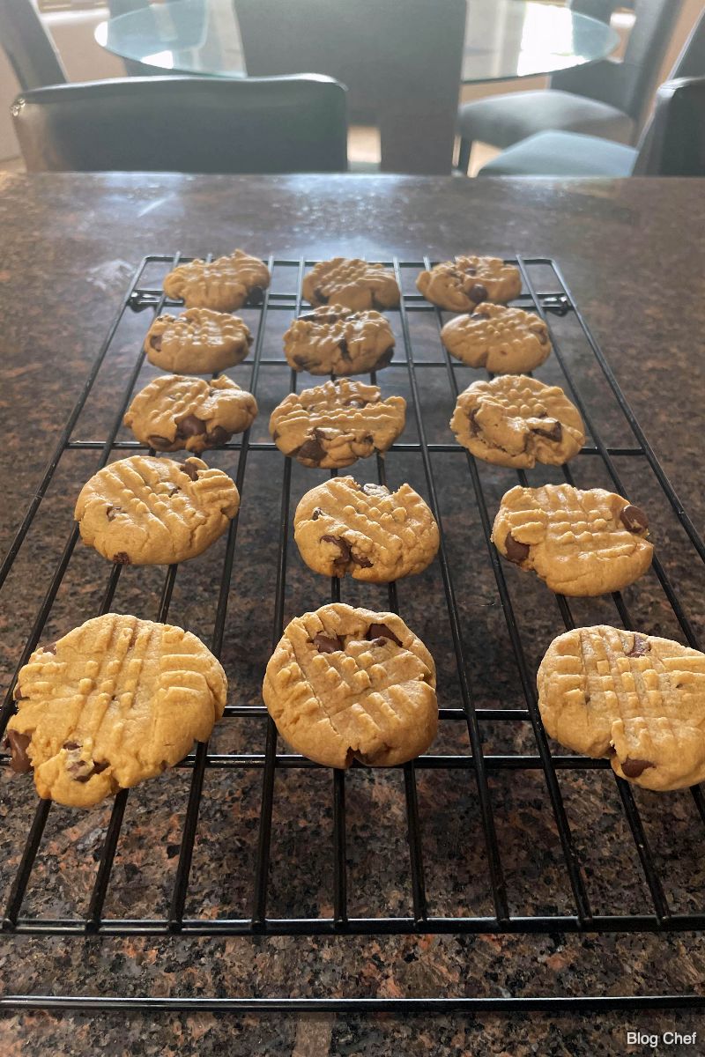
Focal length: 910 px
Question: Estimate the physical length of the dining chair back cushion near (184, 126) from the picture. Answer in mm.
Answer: 440 millimetres.

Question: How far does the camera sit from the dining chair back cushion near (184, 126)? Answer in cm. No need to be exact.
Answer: 123 centimetres.

